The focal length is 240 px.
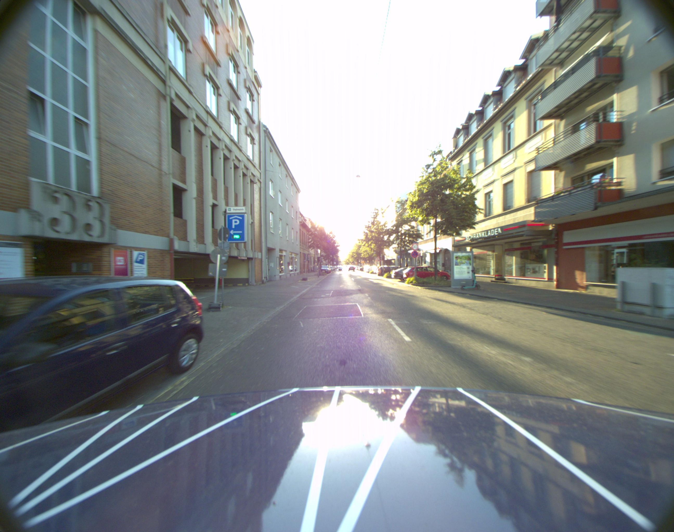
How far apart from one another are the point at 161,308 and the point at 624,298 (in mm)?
12018

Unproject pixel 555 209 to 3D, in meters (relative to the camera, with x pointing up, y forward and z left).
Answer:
(2.98, 11.92, -10.95)

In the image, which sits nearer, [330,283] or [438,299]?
[438,299]

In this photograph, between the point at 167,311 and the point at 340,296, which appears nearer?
the point at 167,311

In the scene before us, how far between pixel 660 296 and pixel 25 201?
15.6 meters

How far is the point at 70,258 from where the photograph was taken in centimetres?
638

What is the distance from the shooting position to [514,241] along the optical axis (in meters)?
16.5

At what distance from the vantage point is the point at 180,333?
11.7 feet

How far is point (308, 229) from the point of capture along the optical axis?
46.0 metres

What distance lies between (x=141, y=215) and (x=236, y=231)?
5.20 meters

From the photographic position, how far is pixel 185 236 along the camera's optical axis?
10287 millimetres

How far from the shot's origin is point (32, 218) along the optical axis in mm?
4981

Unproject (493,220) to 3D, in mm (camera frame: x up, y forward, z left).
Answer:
(3882, 19214, -12581)

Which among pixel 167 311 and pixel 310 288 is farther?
pixel 310 288

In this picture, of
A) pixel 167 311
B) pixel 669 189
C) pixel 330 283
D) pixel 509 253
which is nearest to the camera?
pixel 167 311

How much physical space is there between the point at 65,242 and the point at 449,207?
1901 centimetres

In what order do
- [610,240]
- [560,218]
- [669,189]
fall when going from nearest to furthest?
[669,189] < [610,240] < [560,218]

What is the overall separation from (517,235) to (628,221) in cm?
454

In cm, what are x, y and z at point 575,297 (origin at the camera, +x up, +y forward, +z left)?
(-133, 1073, -1073)

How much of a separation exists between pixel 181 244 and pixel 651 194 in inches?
745

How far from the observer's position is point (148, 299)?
126 inches

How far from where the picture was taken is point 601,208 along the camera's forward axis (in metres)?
10.0

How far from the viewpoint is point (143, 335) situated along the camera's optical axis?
116 inches
